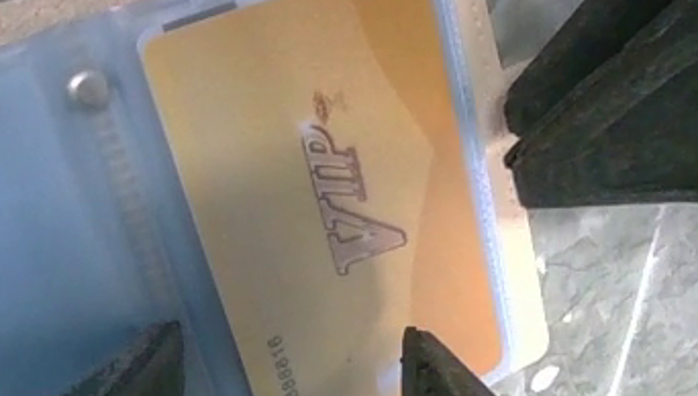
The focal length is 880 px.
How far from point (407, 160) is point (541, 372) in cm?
7.4

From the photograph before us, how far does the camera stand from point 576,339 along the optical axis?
212mm

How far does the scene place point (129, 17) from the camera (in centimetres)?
14.0

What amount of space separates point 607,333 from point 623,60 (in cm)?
10.1

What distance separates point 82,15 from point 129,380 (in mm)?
59

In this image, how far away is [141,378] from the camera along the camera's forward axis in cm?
11.3

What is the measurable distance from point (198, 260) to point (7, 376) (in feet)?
0.117

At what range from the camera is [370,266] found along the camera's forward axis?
164mm

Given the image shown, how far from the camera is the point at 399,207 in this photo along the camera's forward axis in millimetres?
165

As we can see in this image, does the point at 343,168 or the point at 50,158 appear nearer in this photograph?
the point at 50,158

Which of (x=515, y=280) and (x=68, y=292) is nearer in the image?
(x=68, y=292)

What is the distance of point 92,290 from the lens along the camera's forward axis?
141 millimetres

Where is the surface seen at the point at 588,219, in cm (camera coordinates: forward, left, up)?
(20.6, -5.6, -0.5)

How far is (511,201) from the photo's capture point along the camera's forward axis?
18.2cm

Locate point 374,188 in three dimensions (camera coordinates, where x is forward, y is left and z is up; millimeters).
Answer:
(162, -5, 2)

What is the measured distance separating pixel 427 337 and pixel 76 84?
67mm

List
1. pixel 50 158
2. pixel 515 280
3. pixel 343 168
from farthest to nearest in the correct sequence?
pixel 515 280, pixel 343 168, pixel 50 158

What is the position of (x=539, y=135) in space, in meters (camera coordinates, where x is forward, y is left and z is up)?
(0.149, -0.032, 0.010)

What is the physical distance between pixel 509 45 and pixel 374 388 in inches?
2.96

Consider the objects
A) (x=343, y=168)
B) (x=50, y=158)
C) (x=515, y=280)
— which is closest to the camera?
(x=50, y=158)

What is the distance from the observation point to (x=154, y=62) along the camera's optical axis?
141mm

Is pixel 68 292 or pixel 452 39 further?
pixel 452 39

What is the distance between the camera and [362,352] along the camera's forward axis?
0.166 metres
